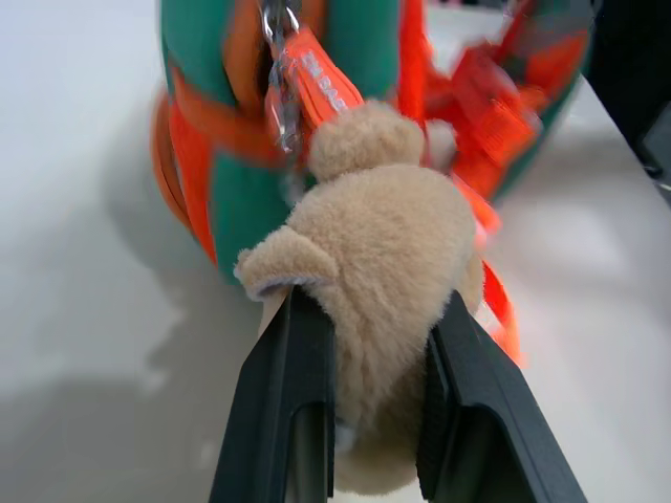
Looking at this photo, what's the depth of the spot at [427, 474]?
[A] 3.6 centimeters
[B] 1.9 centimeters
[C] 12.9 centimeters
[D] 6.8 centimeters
[D] 6.8 centimeters
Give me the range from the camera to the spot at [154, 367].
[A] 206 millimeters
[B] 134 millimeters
[A] 206 millimeters
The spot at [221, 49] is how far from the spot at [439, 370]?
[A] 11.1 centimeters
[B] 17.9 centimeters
[A] 11.1 centimeters
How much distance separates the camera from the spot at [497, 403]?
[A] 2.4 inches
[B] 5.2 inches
[A] 2.4 inches
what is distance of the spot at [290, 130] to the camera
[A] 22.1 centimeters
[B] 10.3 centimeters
[B] 10.3 centimeters
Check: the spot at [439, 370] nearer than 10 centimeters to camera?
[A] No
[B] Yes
[B] Yes
